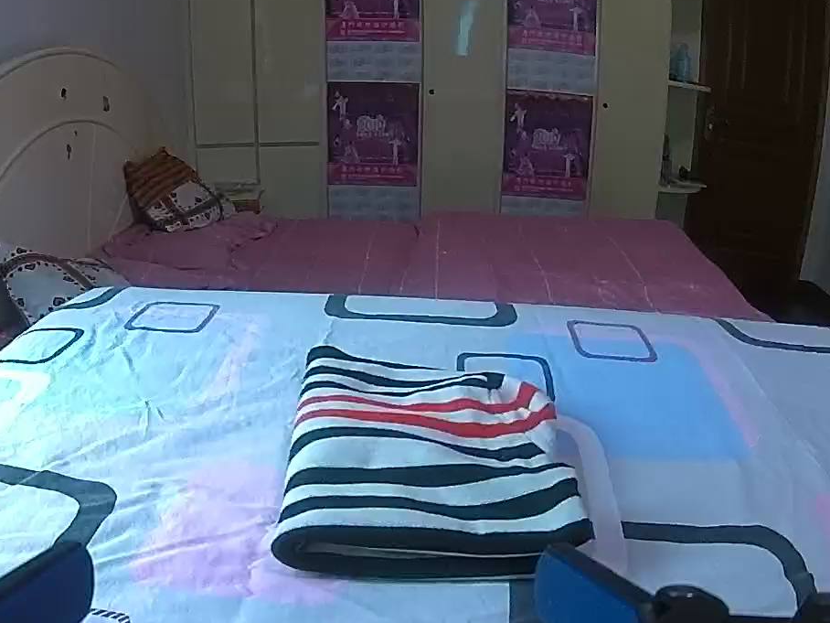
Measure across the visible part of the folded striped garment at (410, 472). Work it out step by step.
True size ≈ 22.0 cm
Opposite edges: (288, 454), (585, 499)
Apparent size = √((585 - 288)² + (499 - 454)²) = 300 px
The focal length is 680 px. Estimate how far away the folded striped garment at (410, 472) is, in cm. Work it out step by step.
Depth = focal length × true size / apparent size = 680 × 22.0 / 300 = 49.9 cm
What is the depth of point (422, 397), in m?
0.583
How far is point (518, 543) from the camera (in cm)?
42.8
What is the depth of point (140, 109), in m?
2.120
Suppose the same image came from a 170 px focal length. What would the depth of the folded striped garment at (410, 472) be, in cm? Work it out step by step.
Depth = focal length × true size / apparent size = 170 × 22.0 / 300 = 12.5 cm
